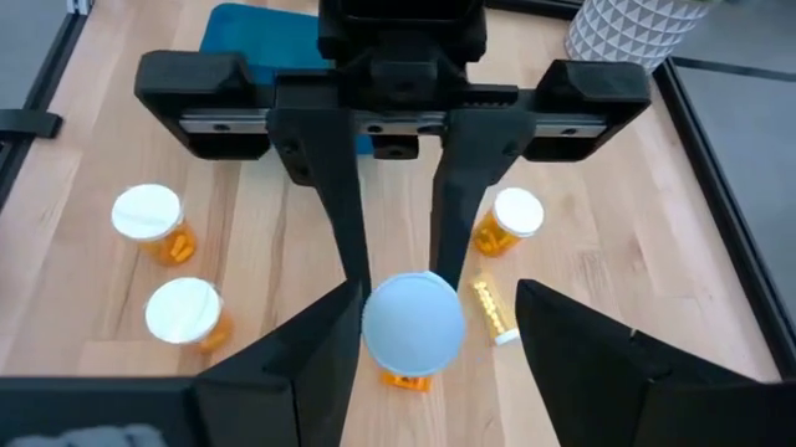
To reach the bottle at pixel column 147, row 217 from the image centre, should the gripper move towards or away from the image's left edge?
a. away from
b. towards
b.

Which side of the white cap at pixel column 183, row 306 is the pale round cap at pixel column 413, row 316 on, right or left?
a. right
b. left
a.

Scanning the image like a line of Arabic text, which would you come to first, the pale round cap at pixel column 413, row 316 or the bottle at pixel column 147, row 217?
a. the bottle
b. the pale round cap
b.

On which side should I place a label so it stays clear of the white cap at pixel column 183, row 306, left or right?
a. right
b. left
a.

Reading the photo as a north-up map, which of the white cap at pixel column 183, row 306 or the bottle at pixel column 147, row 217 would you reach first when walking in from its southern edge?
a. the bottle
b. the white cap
b.

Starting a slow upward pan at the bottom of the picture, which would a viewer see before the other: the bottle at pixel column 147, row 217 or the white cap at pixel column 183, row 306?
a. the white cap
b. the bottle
a.

